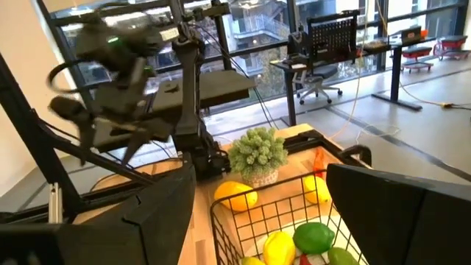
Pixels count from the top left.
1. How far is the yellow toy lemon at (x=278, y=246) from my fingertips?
About 0.321 metres
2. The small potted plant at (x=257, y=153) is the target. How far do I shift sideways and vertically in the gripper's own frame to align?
Right by 0.030 metres, down by 0.176 metres
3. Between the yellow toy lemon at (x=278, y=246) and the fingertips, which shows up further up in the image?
The fingertips
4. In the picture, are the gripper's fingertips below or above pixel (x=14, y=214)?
Above
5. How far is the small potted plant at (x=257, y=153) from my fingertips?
About 0.428 metres
